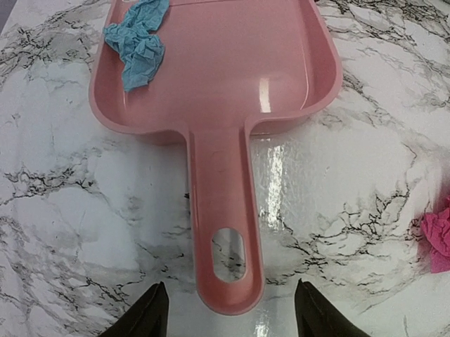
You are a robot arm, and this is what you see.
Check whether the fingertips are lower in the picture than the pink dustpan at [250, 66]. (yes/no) Yes.
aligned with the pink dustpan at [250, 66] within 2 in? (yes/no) No
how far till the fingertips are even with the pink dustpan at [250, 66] Roughly 9.1 cm.
